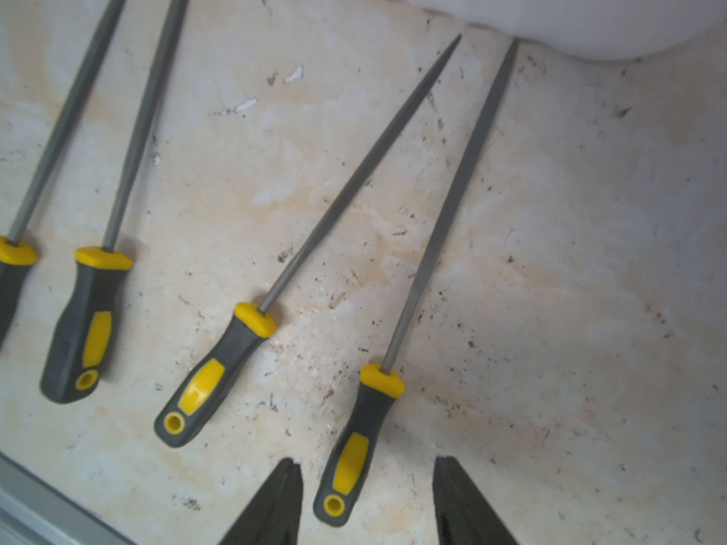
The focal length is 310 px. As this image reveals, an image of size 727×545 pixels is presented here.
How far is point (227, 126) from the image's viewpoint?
0.12 m

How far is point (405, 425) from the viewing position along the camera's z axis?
11.7 cm

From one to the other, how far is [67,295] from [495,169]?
0.604ft

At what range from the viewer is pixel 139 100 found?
0.12 meters

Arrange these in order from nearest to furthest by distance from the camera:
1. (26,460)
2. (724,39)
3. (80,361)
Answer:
(724,39), (80,361), (26,460)

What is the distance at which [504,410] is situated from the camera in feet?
0.36

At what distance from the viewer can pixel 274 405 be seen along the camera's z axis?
0.12 meters

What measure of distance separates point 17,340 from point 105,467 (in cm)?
6.8

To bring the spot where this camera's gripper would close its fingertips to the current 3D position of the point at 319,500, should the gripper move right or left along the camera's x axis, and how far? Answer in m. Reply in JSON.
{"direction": "left", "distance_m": 0.019}

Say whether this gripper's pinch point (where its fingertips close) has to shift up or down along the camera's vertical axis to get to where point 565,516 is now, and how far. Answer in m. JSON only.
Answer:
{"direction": "down", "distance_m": 0.032}

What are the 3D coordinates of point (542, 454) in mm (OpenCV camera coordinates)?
(67, 63, 110)

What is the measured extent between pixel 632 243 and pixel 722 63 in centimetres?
5.5

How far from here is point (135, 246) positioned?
13.0 cm

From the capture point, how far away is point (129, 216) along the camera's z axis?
12.9cm

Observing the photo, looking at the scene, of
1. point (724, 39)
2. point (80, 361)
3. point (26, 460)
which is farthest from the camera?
point (26, 460)

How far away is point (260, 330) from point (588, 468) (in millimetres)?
129

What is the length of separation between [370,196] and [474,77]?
0.05 m

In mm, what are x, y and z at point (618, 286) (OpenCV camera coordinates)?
(87, 5, 102)

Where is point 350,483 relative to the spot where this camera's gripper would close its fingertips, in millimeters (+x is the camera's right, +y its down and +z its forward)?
(-7, 17, 15)

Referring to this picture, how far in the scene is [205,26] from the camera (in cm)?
11.8

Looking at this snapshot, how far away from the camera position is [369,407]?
0.11 metres

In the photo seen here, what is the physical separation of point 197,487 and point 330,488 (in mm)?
69

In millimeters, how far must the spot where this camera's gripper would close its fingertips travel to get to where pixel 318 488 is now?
35

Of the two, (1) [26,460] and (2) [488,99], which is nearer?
(2) [488,99]

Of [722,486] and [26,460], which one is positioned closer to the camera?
[722,486]

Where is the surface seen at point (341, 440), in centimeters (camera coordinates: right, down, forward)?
(-0.8, 5.7, 11.0)
